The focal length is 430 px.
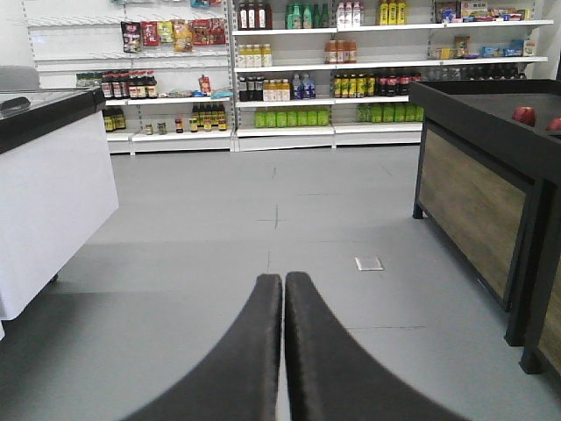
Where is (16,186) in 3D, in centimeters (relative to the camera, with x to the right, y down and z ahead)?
(-71.3, -2.8, 119.5)

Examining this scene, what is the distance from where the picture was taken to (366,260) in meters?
2.070

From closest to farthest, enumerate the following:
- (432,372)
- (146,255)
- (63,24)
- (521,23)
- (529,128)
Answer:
(529,128)
(432,372)
(146,255)
(521,23)
(63,24)

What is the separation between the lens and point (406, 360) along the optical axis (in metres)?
1.443

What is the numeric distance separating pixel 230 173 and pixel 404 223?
1493 millimetres

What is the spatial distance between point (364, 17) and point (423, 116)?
6.702 ft

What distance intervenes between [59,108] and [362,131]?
2933 mm

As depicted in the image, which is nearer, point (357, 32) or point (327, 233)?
point (327, 233)

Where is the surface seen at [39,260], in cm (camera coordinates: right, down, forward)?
(-71.0, 19.0, 130.8)

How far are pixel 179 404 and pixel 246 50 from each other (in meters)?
3.941

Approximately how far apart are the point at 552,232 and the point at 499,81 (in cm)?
130.0

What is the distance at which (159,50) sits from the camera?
13.301 feet

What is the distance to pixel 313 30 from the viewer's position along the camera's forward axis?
373.0cm

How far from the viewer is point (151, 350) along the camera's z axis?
60.37 inches

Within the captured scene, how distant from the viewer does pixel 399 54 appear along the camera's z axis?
4.067m

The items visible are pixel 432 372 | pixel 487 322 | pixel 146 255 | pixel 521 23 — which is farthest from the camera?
pixel 521 23

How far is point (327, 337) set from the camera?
8.4cm

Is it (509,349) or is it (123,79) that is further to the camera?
(123,79)

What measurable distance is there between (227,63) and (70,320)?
2978 millimetres

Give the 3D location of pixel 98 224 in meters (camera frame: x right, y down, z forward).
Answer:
(-0.702, 0.108, 1.709)

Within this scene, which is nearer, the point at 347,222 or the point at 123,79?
the point at 347,222

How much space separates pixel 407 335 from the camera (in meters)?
1.558

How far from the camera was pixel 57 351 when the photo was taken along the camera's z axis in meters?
1.547
